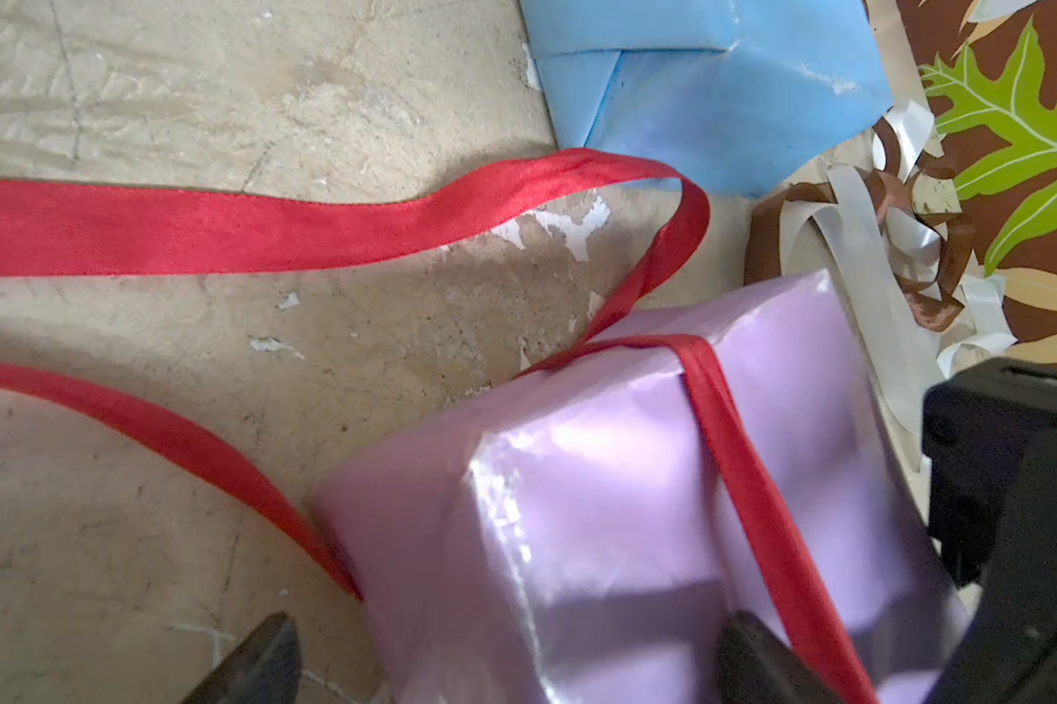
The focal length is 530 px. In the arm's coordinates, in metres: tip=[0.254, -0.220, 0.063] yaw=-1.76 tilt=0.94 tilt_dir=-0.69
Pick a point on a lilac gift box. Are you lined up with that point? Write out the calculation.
Lilac gift box: pixel (621, 534)
Going straight down, the gripper lands at: (516, 645)
Error right in the picture ≈ 0.009 m
Error up in the picture ≈ 0.018 m
Picture right, in the arm's axes = (cos(yaw), sin(yaw)) = (cos(-1.76), sin(-1.76)) = (-0.188, -0.982)
Picture up, in the arm's axes = (-sin(yaw), cos(yaw)) = (0.982, -0.188)
Move = error right · picture right + error up · picture up = 0.009 · (-0.188, -0.982) + 0.018 · (0.982, -0.188) = (0.016, -0.012) m
Goal = tip + move = (0.254, -0.220) + (0.016, -0.012) = (0.270, -0.232) m
Length of the move = √(0.016² + (-0.012)²) = 0.02000 m
Lined up (within 0.02 m)? 0.02000 ≥ 0.02, so no
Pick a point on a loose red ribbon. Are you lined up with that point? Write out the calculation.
Loose red ribbon: pixel (176, 225)
Going straight down, the gripper lands at: (516, 645)
Error right in the picture ≈ -0.065 m
Error up in the picture ≈ 0.084 m
Picture right, in the arm's axes = (cos(yaw), sin(yaw)) = (cos(-1.76), sin(-1.76)) = (-0.188, -0.982)
Picture up, in the arm's axes = (-sin(yaw), cos(yaw)) = (0.982, -0.188)
Move = error right · picture right + error up · picture up = -0.065 · (-0.188, -0.982) + 0.084 · (0.982, -0.188) = (0.095, 0.048) m
Goal = tip + move = (0.254, -0.220) + (0.095, 0.048) = (0.349, -0.172) m
Length of the move = √(0.095² + 0.048²) = 0.106 m
Lined up (within 0.02 m)? 0.106 ≥ 0.02, so no
